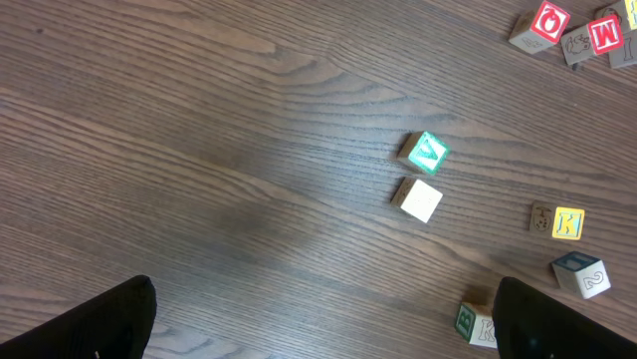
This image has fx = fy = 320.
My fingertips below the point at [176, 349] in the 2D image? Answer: no
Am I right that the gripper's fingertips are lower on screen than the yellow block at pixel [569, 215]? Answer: yes
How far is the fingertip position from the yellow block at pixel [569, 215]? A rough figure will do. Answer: ~32 cm
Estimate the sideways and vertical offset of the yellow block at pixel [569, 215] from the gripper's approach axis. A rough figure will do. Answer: right by 24 cm, down by 9 cm
